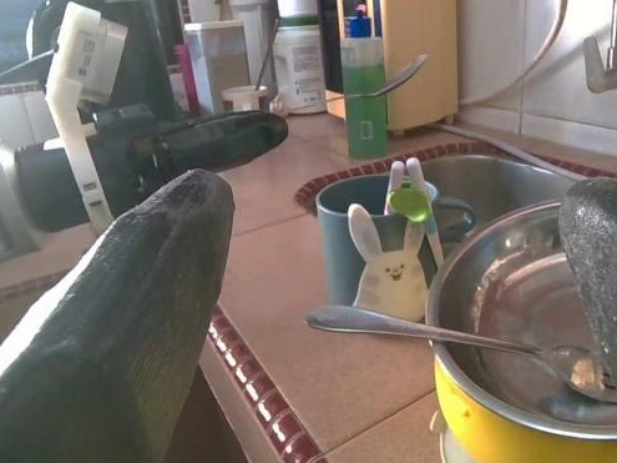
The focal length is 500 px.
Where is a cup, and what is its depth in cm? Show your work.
Pixel: (241, 99)
Edge pixels: (223, 100), (266, 96)
Size in the image = sqrt((266 - 223)^2 + (100 - 96)^2) = 43 px
Actual size ≈ 7.0 cm
Depth = focal length * actual size / size in the image = 500 * 7.0 / 43 = 81.4 cm
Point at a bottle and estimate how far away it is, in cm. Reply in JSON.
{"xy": [362, 50], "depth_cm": 70.1}
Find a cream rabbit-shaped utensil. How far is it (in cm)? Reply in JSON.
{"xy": [393, 287], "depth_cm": 32.6}
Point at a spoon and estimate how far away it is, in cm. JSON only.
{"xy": [581, 368], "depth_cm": 22.1}
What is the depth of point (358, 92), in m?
0.716
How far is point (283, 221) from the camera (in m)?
0.547
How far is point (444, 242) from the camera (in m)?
0.358
